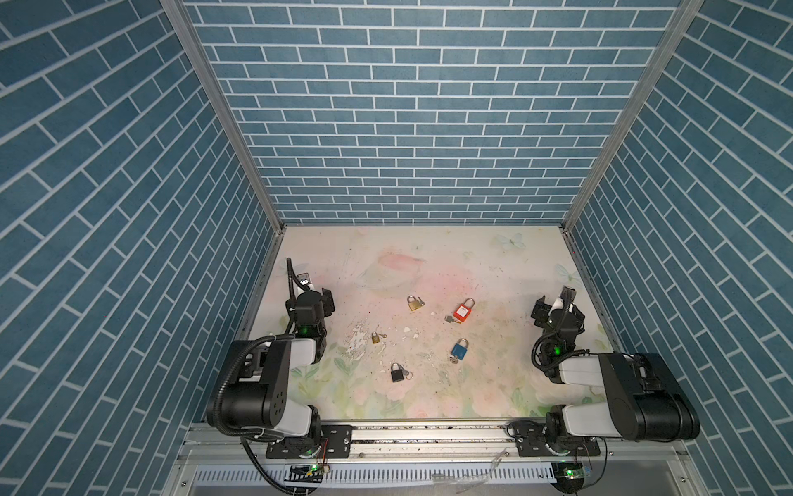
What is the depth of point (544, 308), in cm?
83.7
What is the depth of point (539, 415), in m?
0.798
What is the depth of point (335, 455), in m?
0.732
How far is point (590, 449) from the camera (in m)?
0.740
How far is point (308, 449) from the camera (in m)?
0.689
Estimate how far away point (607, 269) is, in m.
1.038
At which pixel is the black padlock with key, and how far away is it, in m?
(398, 373), 0.855 m
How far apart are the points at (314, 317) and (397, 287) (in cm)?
37.0
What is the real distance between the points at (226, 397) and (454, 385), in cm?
58.1
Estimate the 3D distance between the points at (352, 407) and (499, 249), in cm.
74.0
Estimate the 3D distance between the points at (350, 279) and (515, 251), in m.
0.630
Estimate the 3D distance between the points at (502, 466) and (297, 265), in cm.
87.0
